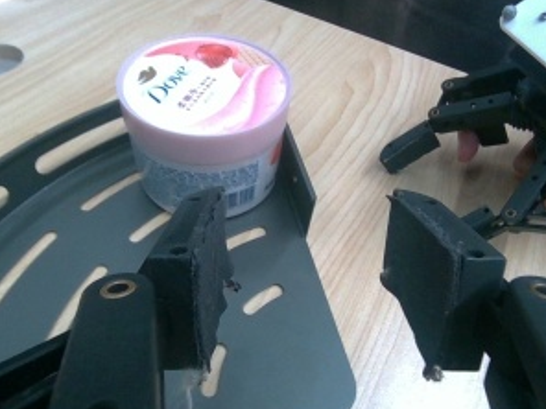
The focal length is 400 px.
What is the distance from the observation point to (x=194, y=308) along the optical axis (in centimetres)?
7.6

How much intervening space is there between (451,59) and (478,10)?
0.146 metres

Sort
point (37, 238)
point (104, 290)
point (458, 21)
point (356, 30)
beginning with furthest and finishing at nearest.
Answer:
point (356, 30), point (458, 21), point (37, 238), point (104, 290)

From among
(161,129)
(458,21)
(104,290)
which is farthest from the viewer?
(458,21)

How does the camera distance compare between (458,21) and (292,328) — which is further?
(458,21)

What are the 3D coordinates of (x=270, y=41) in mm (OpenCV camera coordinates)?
(-3, -161, 395)

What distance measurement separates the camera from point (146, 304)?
6.7 centimetres

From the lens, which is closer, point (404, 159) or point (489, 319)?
point (489, 319)

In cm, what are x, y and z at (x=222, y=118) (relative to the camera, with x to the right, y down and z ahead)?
(-2.6, -4.4, 20.5)

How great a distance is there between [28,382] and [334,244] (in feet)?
0.663

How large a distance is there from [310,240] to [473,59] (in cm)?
111.6

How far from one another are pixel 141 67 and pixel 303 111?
5.67 inches

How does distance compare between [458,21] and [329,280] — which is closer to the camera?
[329,280]

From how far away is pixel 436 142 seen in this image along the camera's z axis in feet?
0.908

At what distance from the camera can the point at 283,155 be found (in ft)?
0.855

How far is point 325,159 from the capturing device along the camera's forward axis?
29.8cm

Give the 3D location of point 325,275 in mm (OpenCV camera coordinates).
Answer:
(31, 42, 236)

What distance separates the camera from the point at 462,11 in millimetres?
1075

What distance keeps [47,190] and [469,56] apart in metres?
1.192

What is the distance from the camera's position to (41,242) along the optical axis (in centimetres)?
23.0

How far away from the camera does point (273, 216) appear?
25.7 cm

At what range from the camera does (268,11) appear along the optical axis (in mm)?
432

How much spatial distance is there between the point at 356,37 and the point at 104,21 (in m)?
0.253
